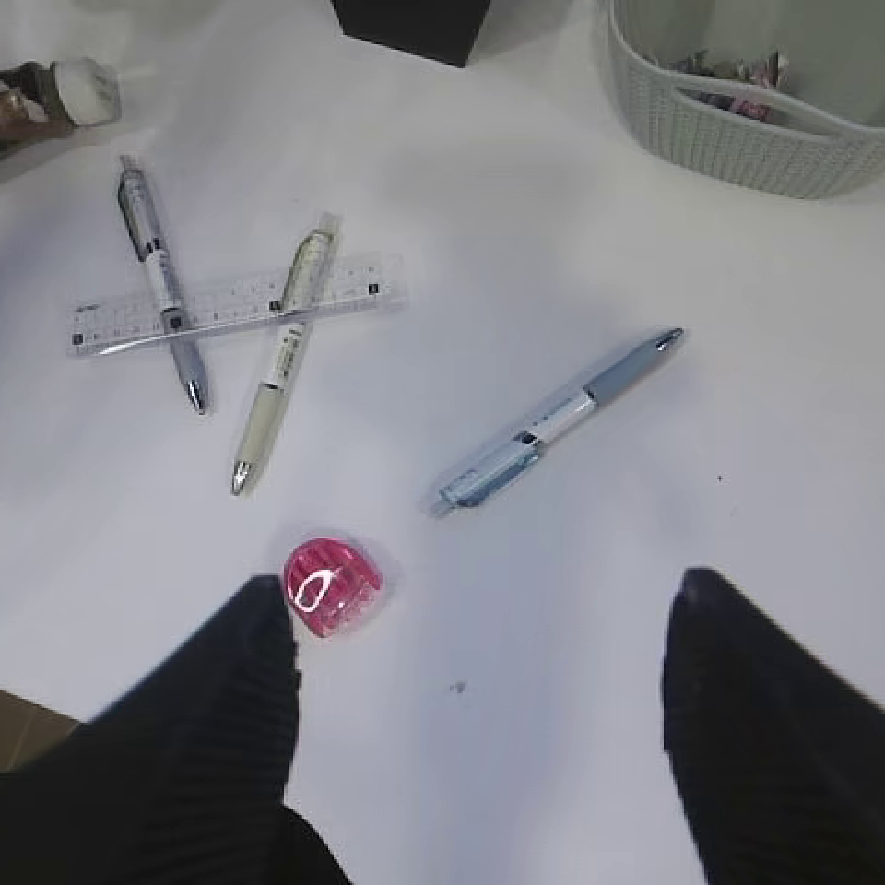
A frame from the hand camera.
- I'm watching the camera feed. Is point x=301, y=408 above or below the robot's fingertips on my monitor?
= above
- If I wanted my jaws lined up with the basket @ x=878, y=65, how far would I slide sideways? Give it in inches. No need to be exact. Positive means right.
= +8
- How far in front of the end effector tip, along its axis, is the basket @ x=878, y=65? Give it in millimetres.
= 381
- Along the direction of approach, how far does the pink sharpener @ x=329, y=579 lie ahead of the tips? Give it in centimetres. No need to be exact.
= 24
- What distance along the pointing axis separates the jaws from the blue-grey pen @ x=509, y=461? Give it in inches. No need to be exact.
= 11
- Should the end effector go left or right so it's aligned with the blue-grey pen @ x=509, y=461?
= right
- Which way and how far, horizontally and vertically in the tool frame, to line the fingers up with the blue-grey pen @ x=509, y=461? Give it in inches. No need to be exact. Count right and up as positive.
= [+1, -5]
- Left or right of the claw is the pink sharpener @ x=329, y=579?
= left
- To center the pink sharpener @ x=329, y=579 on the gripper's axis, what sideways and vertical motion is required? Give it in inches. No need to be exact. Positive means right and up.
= [-2, -6]
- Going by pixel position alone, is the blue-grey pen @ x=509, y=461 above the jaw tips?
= yes
